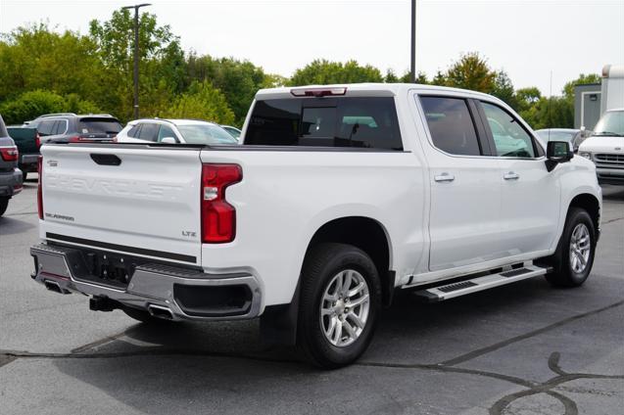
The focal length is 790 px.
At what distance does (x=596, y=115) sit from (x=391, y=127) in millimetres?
20495

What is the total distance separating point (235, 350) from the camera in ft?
18.7

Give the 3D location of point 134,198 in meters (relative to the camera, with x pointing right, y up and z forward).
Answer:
(-1.07, 0.06, 4.81)

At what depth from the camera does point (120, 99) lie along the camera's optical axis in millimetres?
56508

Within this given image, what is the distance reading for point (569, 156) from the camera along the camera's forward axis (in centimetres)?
742

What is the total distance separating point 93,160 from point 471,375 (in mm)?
2812

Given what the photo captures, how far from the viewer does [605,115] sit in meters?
18.9

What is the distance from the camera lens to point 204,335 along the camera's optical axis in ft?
20.0

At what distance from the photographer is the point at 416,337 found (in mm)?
6132

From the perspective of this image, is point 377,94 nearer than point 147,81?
Yes

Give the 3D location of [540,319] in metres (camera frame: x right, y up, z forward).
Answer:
(1.94, -0.95, 6.76)

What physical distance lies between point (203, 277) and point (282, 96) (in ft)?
8.38

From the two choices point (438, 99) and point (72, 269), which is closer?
point (72, 269)

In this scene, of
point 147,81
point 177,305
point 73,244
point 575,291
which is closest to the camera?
point 177,305

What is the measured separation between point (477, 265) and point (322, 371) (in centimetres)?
193

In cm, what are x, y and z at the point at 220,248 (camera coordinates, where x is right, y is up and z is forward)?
(-51, -23, 446)

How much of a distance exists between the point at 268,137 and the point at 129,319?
1913mm

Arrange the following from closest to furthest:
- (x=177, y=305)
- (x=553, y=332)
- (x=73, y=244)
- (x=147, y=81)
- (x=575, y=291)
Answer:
(x=177, y=305) → (x=73, y=244) → (x=553, y=332) → (x=575, y=291) → (x=147, y=81)

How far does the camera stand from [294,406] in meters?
4.56

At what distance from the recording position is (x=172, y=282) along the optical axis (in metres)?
4.47

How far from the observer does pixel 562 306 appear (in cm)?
725

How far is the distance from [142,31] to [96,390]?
61.2 m

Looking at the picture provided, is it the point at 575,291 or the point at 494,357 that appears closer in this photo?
the point at 494,357
